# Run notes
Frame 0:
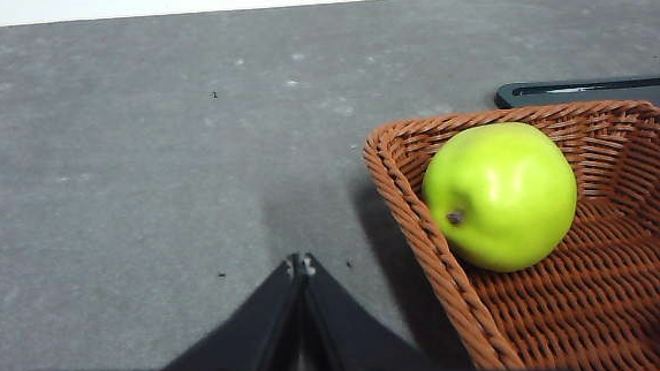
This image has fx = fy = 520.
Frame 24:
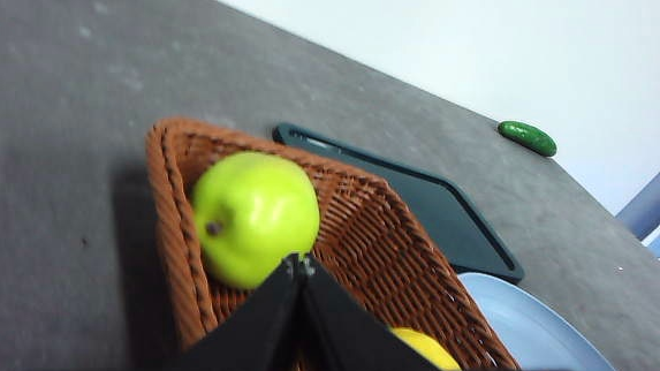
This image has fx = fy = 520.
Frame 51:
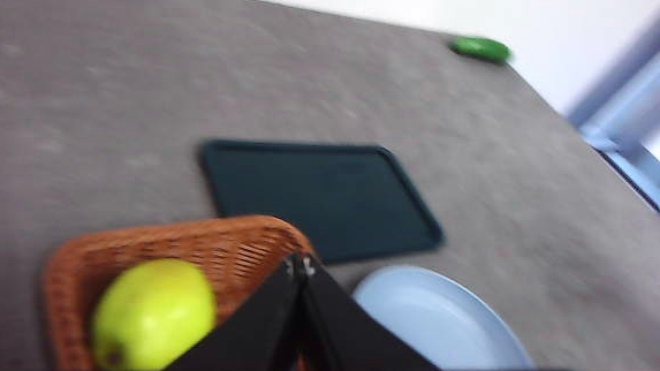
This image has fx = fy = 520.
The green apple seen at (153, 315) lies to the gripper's left.
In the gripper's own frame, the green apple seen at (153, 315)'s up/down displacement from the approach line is 119 millimeters down.
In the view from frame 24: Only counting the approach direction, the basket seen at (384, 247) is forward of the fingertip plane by 207 millimeters.
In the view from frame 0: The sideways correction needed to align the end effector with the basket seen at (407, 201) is 51 millimeters right.
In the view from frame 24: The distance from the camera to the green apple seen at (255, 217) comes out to 252 millimeters.
